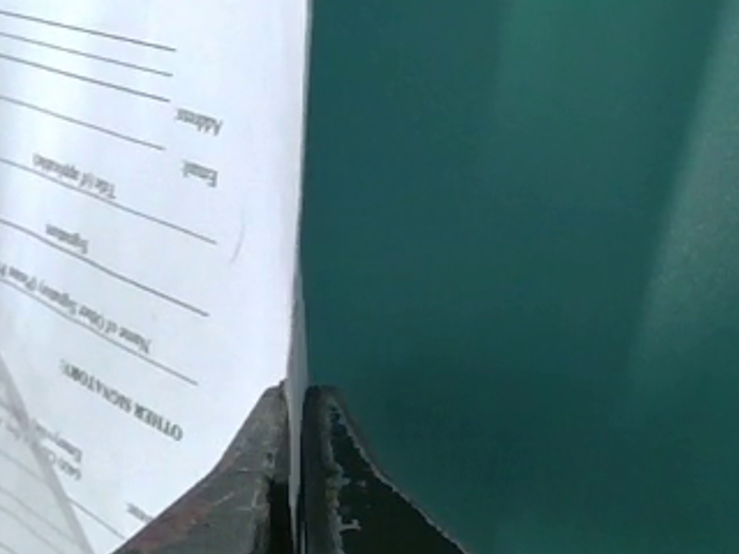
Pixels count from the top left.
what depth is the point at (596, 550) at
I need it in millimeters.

133 mm

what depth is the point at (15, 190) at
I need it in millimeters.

214 mm

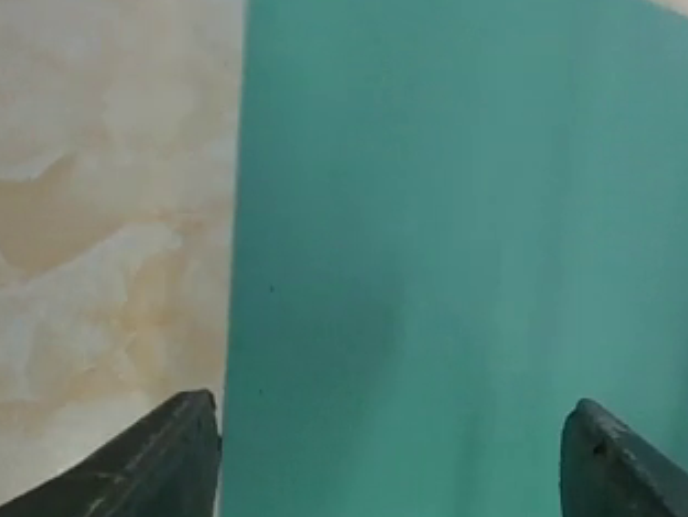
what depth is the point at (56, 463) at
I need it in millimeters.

268 mm

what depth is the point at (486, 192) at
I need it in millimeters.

255 mm

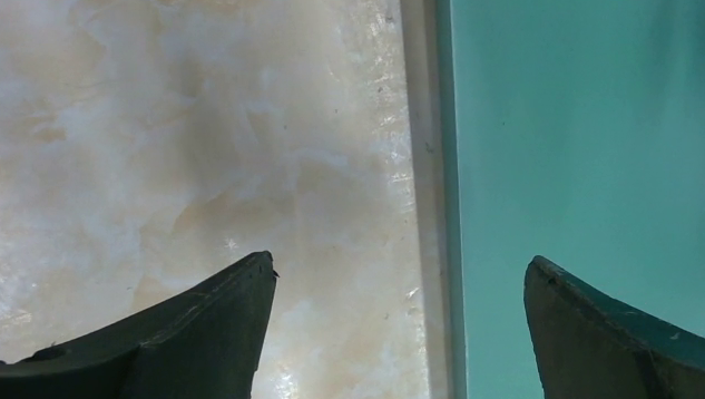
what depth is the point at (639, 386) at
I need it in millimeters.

72 mm

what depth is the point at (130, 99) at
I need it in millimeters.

149 mm

